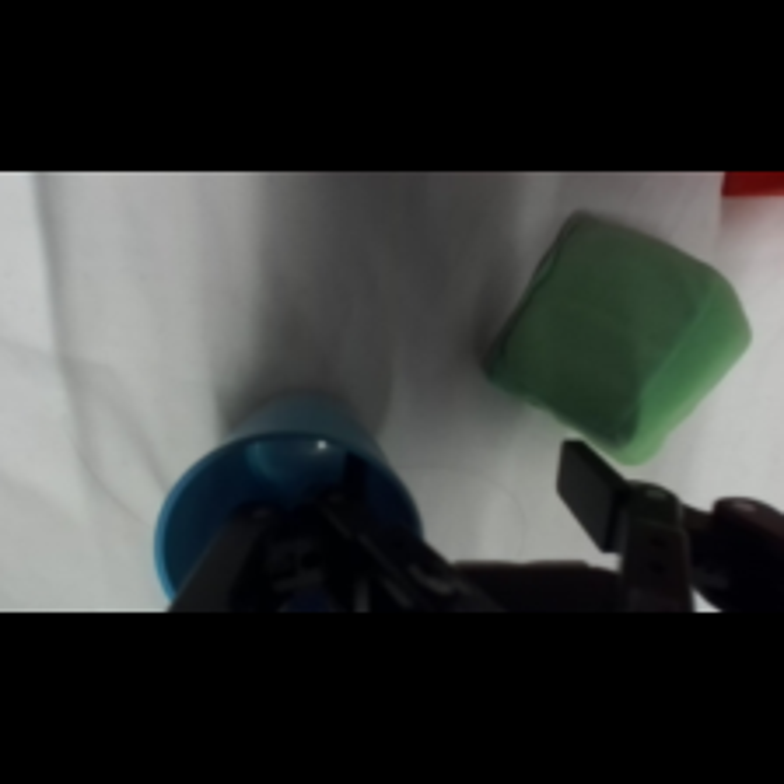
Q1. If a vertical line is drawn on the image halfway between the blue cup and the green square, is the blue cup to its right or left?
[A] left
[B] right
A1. A

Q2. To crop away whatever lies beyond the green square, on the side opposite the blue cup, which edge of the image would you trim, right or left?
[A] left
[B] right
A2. B

